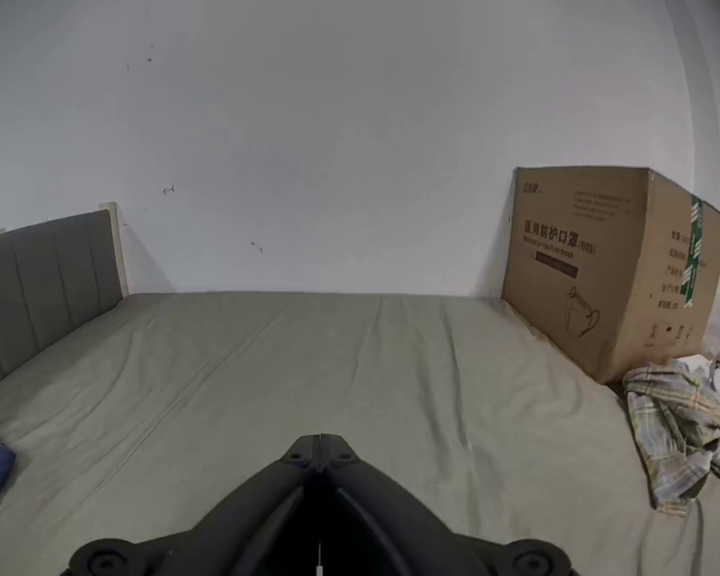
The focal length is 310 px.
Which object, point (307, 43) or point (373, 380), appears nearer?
point (373, 380)

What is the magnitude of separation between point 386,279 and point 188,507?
93.4 centimetres

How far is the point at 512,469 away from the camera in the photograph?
36.7 centimetres

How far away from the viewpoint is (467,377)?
60.5 centimetres

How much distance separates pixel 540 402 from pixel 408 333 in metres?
0.37

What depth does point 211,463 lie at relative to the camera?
0.35 meters

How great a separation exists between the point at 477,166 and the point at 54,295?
144.1 centimetres

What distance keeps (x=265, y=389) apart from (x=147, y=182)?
92.8 cm

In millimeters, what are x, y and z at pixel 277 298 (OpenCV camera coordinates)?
(-273, 33, 999)

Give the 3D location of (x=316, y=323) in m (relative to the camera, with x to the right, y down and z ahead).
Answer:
(-0.117, 0.095, 0.822)

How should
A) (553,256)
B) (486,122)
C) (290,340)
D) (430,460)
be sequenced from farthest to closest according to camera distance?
(486,122) → (553,256) → (290,340) → (430,460)

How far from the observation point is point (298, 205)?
100.4 cm

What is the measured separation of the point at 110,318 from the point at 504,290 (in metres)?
1.41

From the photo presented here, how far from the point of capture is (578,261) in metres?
0.70

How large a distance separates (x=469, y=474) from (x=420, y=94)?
1064 mm

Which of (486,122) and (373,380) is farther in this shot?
(486,122)

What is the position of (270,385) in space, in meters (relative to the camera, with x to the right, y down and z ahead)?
(-0.166, 0.182, 0.537)

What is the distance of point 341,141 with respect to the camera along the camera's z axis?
95.2cm

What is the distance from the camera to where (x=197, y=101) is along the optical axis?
0.86 meters

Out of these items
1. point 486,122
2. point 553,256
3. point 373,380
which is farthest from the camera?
point 486,122

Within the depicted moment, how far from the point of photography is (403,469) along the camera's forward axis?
37.3 centimetres

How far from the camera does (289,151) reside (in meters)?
0.95

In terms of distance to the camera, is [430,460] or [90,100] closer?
[430,460]
